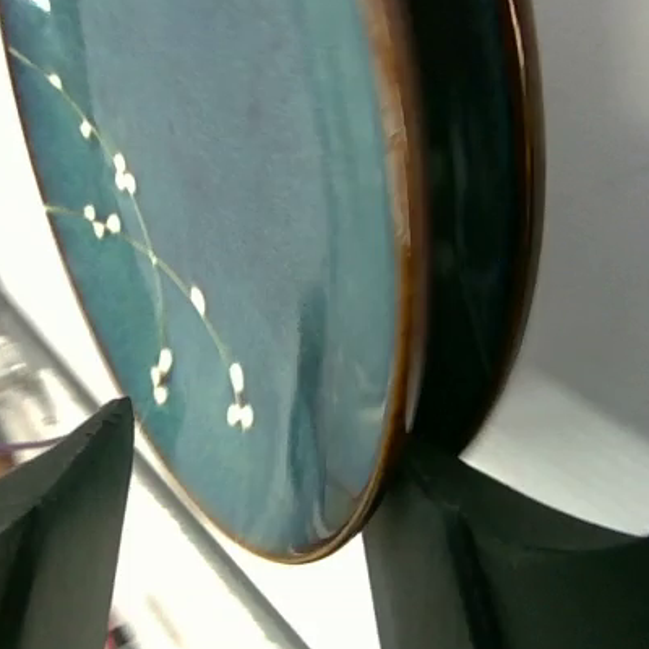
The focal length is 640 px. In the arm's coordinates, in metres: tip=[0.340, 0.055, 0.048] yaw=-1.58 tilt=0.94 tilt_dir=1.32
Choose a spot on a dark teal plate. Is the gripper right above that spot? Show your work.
Dark teal plate: pixel (211, 70)
Where the gripper would land: (282, 389)
Error right in the picture ≈ -0.050 m
Error up in the picture ≈ 0.062 m
Picture right, in the arm's axes = (cos(yaw), sin(yaw)) = (cos(-1.58), sin(-1.58)) = (-0.009, -1.000)
Picture up, in the arm's axes = (-sin(yaw), cos(yaw)) = (1.000, -0.009)
Move = error right · picture right + error up · picture up = -0.050 · (-0.009, -1.000) + 0.062 · (1.000, -0.009) = (0.062, 0.049) m
New position = tip + move = (0.340, 0.055) + (0.062, 0.049) = (0.402, 0.104) m
Distance to move = √(0.062² + 0.049²) = 0.079 m
Lined up (within 0.02 m)? 0.079 ≥ 0.02, so no
